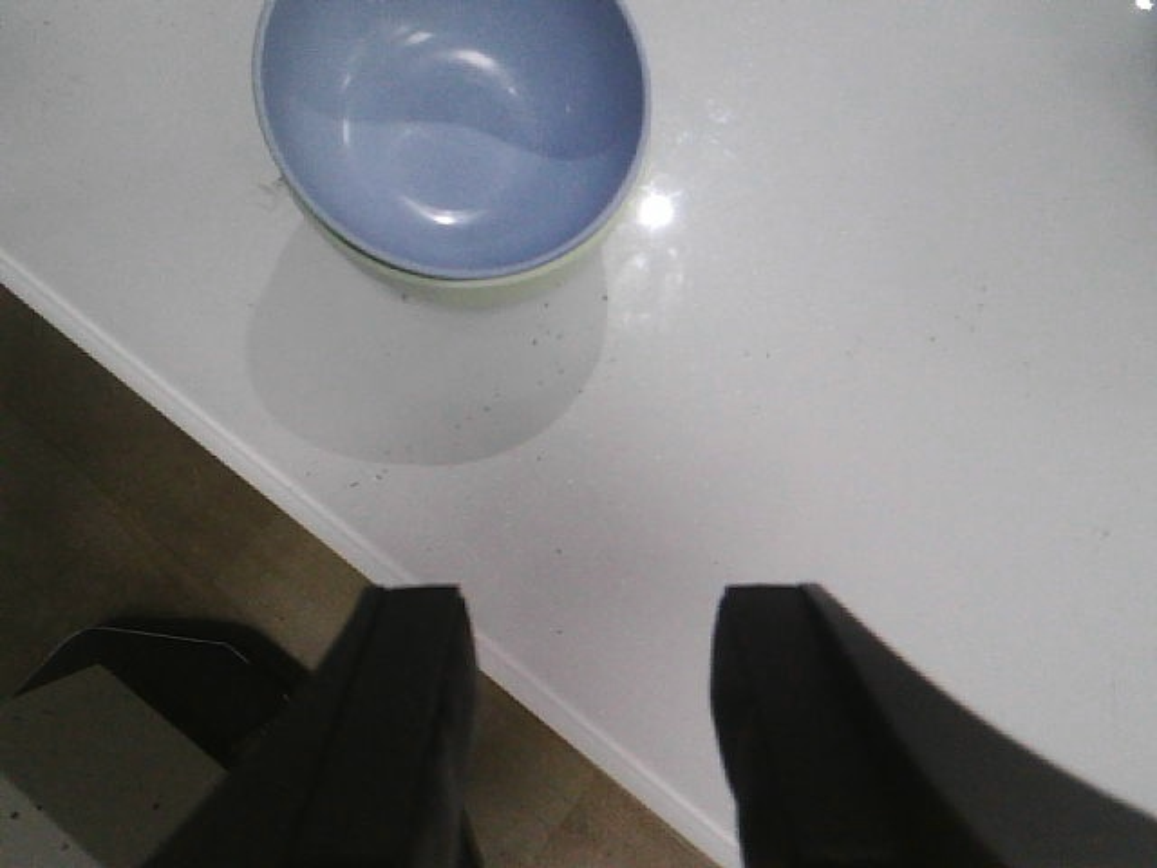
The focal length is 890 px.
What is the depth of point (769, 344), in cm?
36.6
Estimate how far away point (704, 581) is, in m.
0.33
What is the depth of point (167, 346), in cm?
34.8
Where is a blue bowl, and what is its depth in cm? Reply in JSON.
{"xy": [460, 136], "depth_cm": 36.7}
